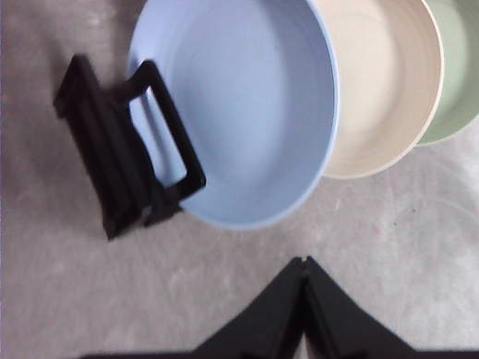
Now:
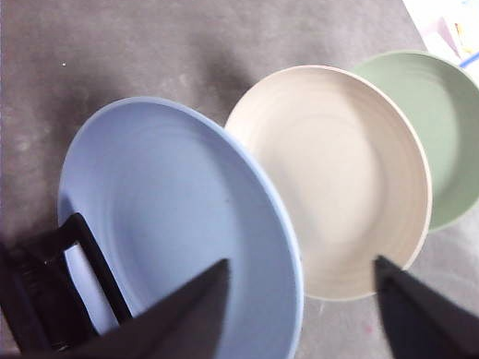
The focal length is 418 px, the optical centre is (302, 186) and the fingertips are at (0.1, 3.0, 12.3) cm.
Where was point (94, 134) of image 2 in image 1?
out of view
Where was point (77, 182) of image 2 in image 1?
[147, 37]
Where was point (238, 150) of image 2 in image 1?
out of view
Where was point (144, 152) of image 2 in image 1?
[210, 8]
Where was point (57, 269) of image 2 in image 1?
[126, 117]
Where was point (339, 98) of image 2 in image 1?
out of view
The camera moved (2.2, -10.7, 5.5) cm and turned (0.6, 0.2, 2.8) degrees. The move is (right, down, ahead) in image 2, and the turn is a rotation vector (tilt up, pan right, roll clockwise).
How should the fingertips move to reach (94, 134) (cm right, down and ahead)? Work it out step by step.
Match in image 1: out of view, so can't triangulate
Estimated depth ≈ 26.6 cm
Right of the camera = (x - centre x) · depth / focal length = (94 - 302) · 26.6 / 418 = -13.2 cm
Down from the camera = (y - centre y) · depth / focal length = (134 - 186) · 26.6 / 418 = -3.3 cm
From the fingertips = (right, down, depth) - fingertips = (-13.2, -3.3, 26.6) - (0.1, 3.0, 12.3) = (-13.3, -6.3, 14.3) cm
Between the fingers? no
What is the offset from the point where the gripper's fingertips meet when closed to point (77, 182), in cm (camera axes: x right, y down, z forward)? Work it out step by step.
Match in image 1: (147, 37)
Lens distortion: small
Without the rotation = (147, 37) rotated by (-0.6, -0.2, -2.8) degrees = (139, 49)
Disparity in y = 49 - 182 = -133 px
Pixels from centre = 49 - 186 = -137 px
Depth = (focal length · move down - pixels from centre · move ahead) / disparity = (418 · (-10.7) - (-137) · 5.5) / (-133) = (-4472.6 - (-753.5)) / (-133) = -3719.1 / (-133) = 28.0 cm
Right of the camera = (x - centre x) · depth / focal length = (77 - 302) · 28.0 / 418 = -15.1 cm
Down from the camera = (y - centre y) · depth / focal length = (182 - 186) · 28.0 / 418 = -0.3 cm
From the fingertips = (right, down, depth) - fingertips = (-15.1, -0.3, 28.0) - (0.1, 3.0, 12.3) = (-15.2, -3.3, 15.7) cm
Between the fingers? no
